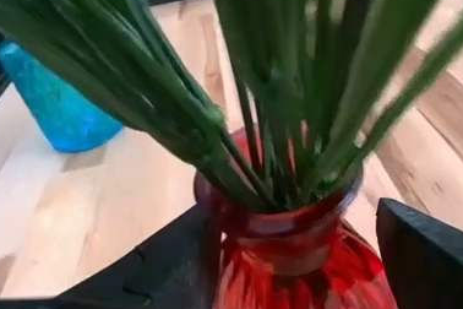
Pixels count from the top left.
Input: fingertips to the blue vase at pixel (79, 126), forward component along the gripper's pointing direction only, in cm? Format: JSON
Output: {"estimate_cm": 18.4}
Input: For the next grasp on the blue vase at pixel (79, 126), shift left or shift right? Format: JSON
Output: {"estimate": "left"}
